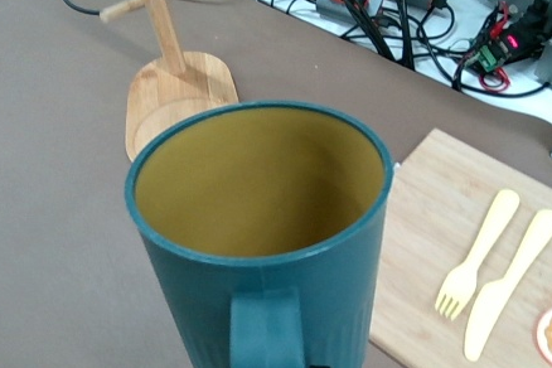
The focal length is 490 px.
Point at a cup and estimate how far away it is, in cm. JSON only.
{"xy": [257, 198], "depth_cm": 19.2}
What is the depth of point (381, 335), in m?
0.417
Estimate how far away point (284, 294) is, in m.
0.126
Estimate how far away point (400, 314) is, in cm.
42.7
